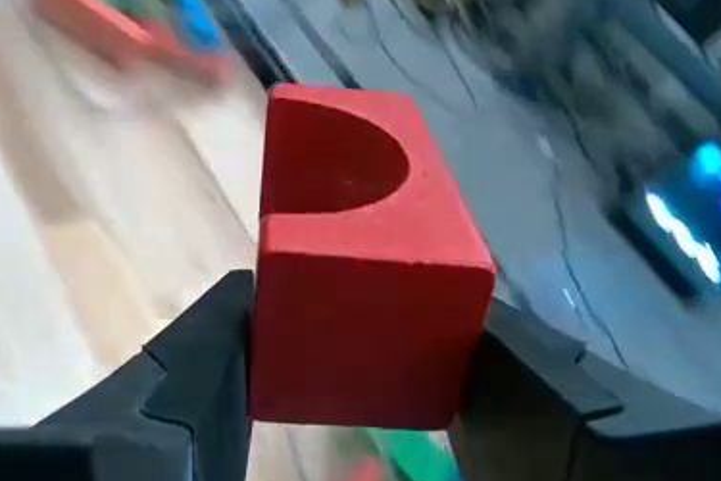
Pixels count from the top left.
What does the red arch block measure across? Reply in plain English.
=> The real-world width of the red arch block is close to 2.9 centimeters.
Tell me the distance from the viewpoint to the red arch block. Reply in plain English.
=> Looking through the camera, the red arch block is about 7.7 centimeters away.
